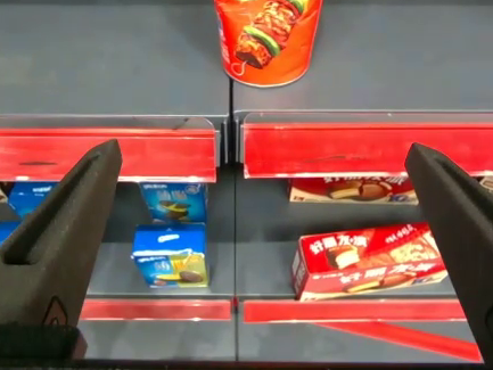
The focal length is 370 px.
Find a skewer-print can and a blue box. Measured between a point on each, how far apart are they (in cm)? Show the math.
Skewer-print can: at (269, 17), depth ≈ 24.5 cm
Blue box: at (166, 257), depth ≈ 47.5 cm
Difference in the image plane ≈ 24.4 cm
Depth difference = 47.5 - 24.5 = 23.0 cm
Distance = √(difference in the image plane² + depth difference²) = √(24.4² + 23.0²) = 33.5 cm
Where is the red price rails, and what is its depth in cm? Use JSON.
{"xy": [48, 147], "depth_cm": 26.5}
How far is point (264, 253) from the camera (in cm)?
59.5
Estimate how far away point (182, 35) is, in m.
0.321
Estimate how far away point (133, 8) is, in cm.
34.2
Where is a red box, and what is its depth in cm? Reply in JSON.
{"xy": [372, 262], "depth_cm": 49.0}
